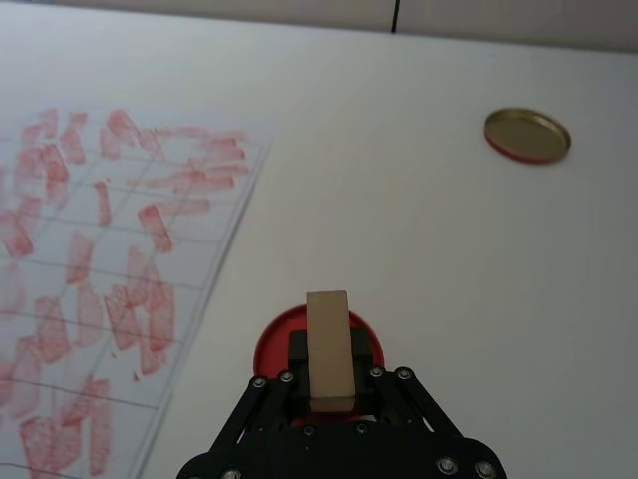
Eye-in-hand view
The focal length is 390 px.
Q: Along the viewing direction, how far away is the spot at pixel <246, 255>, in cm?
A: Depth: 25.0 centimeters.
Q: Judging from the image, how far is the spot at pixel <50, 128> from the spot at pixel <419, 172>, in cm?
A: The distance is about 29.5 centimeters.
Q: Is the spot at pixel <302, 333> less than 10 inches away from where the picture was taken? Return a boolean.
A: True
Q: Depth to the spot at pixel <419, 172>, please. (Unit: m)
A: Roughly 0.291 meters from the viewpoint.
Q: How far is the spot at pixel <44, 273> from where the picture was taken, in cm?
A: Close to 24.2 centimeters.
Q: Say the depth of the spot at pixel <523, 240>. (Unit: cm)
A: 25.9 centimeters, roughly.
